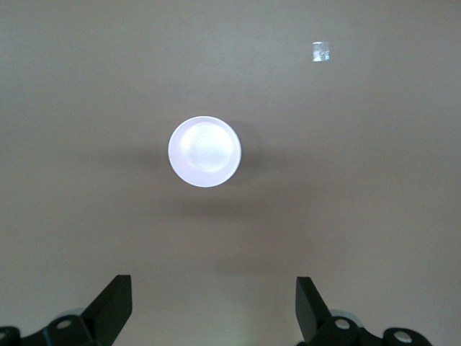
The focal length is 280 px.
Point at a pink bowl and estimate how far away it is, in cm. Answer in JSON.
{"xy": [204, 151], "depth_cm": 50.7}
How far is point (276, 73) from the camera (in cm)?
47.3
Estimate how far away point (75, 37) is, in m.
0.453
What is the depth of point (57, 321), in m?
0.104
